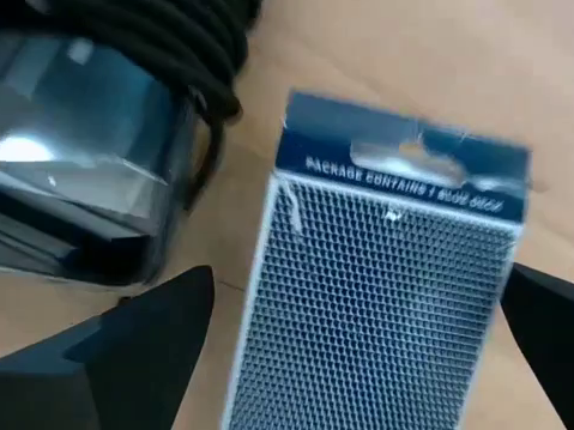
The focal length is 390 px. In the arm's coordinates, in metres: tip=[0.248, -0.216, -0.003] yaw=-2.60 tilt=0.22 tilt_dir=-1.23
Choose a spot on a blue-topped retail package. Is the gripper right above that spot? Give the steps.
Blue-topped retail package: at (400, 262)
Going straight down, the gripper lands at: (360, 281)
Error right in the picture ≈ 0.005 m
Error up in the picture ≈ 0.011 m
Picture right, in the arm's axes = (cos(yaw), sin(yaw)) = (cos(-2.60), sin(-2.60)) = (-0.857, -0.516)
Picture up, in the arm's axes = (-sin(yaw), cos(yaw)) = (0.516, -0.857)
Move = error right × picture right + error up × picture up = 0.005 × (-0.857, -0.516) + 0.011 × (0.516, -0.857) = (0.001, -0.012) m
Goal = tip + move = (0.248, -0.216) + (0.001, -0.012) = (0.249, -0.228) m
Length of the move = √(0.001² + (-0.012)²) = 0.012 m
Lined up (within 0.02 m)? 0.012 < 0.02, so yes
